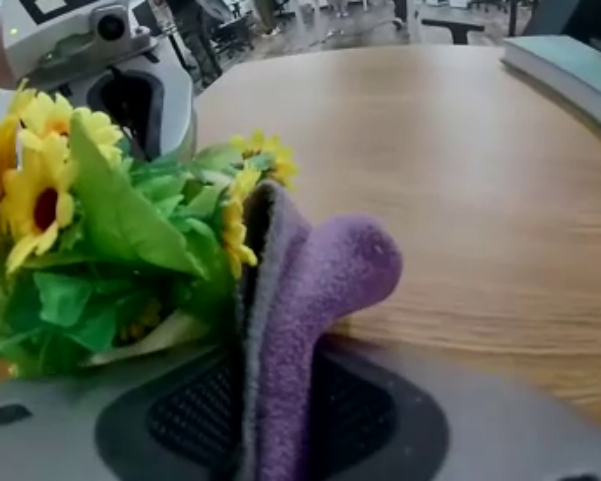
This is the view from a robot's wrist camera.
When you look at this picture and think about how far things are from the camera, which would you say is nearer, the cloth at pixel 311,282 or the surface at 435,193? The cloth at pixel 311,282.
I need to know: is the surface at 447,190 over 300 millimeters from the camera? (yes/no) No.
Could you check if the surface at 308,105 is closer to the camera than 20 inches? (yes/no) Yes.
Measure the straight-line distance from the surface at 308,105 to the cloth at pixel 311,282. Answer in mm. Approximately 300 millimeters.
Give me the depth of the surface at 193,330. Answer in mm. Approximately 92 millimeters.
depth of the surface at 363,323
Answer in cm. Approximately 15.5 centimeters.
